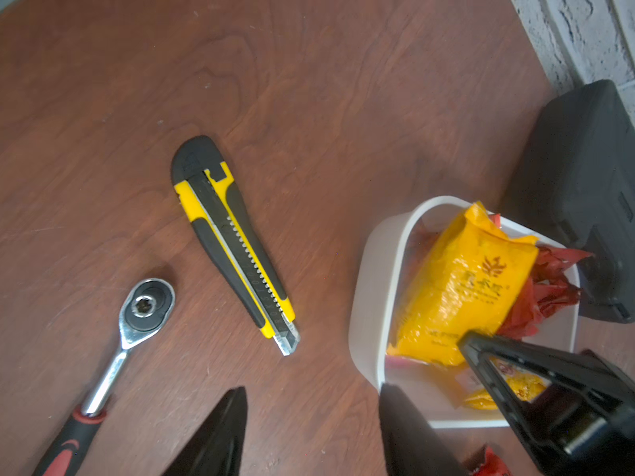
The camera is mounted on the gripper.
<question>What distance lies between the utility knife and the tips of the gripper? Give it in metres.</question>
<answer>The utility knife is 0.123 m away.</answer>
